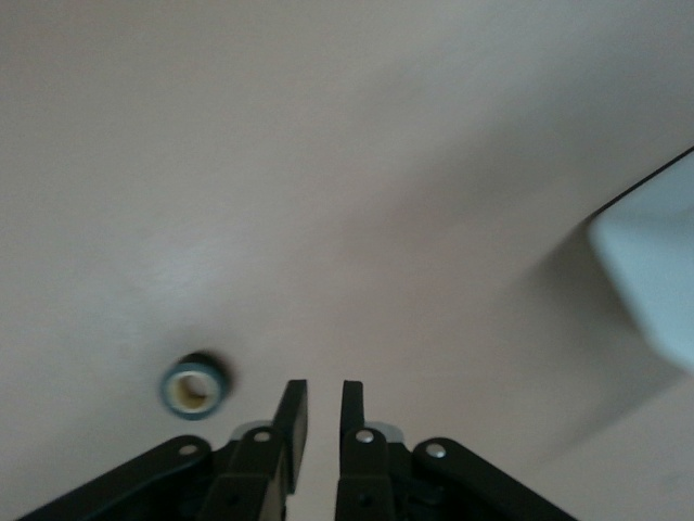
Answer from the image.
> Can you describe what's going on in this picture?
A black two-fingered gripper reaches in from the bottom edge over a plain, pale surface. A small dark blue ring, like a roll of tape, lies to the left, and part of a pale blue object with a rounded corner shows at the right edge, casting a soft shadow.
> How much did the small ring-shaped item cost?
The photo can't tell.
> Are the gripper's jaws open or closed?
The jaws are open, with a gap between them.
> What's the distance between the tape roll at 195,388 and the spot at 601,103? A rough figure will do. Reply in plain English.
I'd say 0.39m.
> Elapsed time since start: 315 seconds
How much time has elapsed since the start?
315 seconds
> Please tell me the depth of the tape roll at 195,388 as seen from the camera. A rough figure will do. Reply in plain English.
Estimated at 0.35m.
